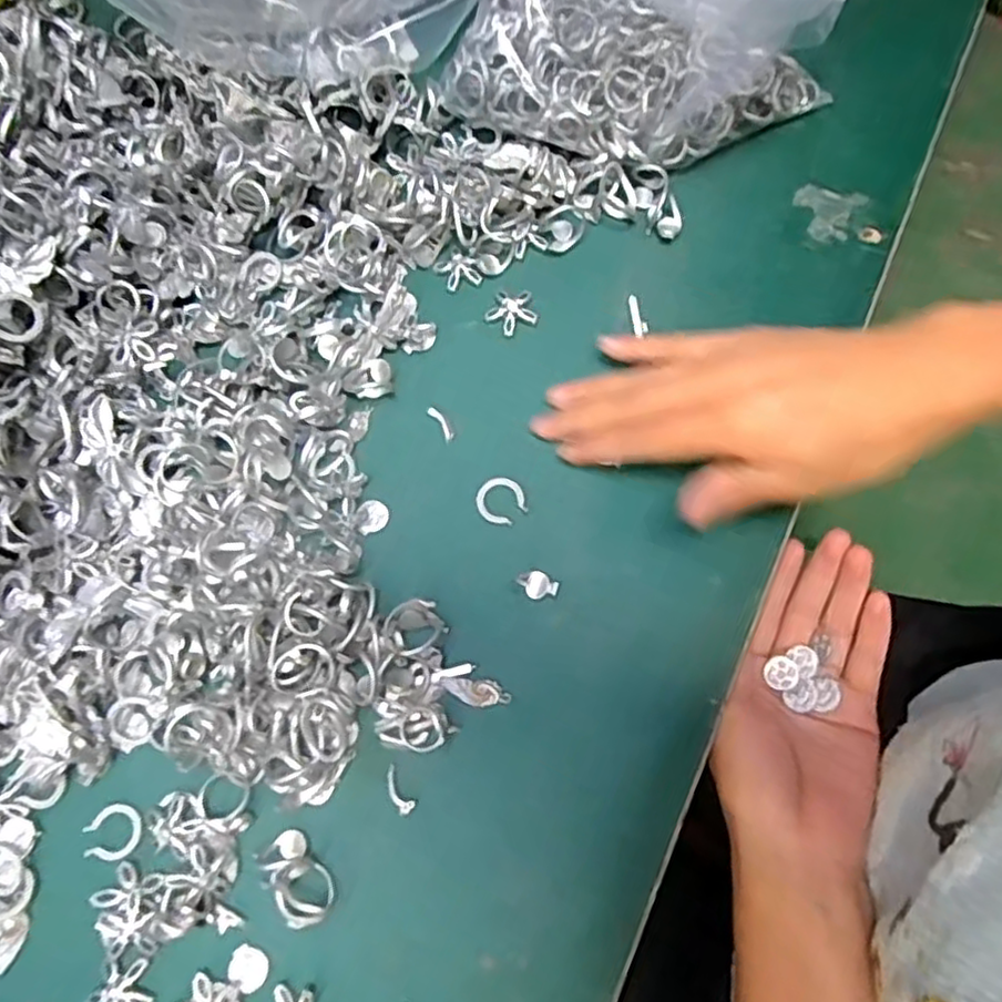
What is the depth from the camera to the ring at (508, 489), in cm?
34.6
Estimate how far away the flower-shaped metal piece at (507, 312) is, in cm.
37.3
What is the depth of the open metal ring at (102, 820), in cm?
31.1
